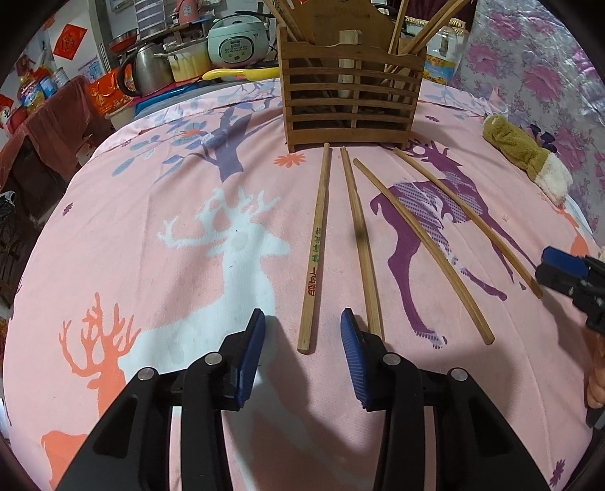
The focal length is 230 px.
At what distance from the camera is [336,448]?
85mm

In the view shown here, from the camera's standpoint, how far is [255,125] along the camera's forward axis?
0.856 ft

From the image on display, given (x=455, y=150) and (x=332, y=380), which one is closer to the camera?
(x=332, y=380)

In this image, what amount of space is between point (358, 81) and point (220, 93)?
0.332 meters

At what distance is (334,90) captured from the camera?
18.1 centimetres

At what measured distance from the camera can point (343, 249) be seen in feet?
0.496

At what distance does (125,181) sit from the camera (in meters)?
0.212

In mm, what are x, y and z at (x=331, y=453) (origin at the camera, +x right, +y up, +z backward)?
(13, -96, -83)

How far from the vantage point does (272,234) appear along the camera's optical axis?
0.158 meters

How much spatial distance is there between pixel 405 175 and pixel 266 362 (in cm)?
19.8

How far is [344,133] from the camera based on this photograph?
0.709 feet

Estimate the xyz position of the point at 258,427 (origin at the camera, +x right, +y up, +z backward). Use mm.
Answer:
(-22, -84, -91)

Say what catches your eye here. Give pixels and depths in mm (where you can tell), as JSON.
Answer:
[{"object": "slatted wooden holder", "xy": [351, 109], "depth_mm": 195}, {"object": "rice cooker", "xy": [238, 45]}, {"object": "kettle", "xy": [147, 73]}, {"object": "printed chopstick", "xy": [317, 245], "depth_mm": 151}]

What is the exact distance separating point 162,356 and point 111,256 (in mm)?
109

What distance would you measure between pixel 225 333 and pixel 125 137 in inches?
17.82

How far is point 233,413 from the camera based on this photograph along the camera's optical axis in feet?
0.310

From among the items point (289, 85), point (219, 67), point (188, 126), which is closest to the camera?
point (289, 85)

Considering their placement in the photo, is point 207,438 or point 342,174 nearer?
point 207,438
